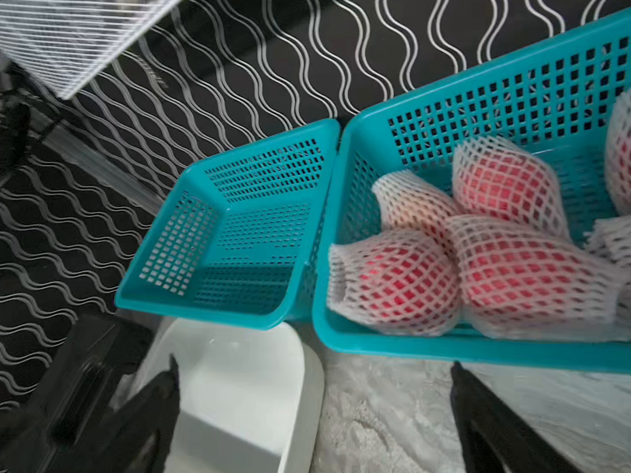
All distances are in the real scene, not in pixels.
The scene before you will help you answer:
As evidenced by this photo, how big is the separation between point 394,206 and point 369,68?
0.17m

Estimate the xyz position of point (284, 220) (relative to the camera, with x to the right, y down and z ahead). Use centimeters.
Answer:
(-5.3, -2.7, 50.2)

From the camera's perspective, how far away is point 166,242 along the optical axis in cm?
52.9

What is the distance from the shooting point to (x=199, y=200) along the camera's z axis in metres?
0.58

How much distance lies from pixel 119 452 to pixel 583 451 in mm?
284

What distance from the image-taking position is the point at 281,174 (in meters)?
0.48

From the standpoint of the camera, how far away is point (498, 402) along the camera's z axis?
0.260 feet

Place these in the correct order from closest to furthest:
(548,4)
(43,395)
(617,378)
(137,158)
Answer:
(617,378) < (548,4) < (43,395) < (137,158)

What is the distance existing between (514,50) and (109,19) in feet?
1.20

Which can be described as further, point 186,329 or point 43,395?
point 43,395

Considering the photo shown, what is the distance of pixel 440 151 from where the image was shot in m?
0.35

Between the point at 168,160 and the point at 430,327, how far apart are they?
604mm

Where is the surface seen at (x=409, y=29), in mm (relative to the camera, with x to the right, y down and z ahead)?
(97, -199, 294)

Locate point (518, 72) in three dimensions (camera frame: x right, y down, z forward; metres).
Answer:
(0.189, -0.143, 0.268)

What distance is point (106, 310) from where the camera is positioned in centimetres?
70.3

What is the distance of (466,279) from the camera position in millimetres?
232

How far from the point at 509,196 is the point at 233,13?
0.35 meters

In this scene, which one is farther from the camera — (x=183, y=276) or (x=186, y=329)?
(x=183, y=276)

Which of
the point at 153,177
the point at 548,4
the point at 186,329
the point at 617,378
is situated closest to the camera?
the point at 617,378

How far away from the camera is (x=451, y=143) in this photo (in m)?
0.33

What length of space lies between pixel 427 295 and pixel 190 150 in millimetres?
520

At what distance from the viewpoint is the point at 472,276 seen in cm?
22.6

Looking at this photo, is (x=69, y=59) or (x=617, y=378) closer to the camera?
(x=617, y=378)
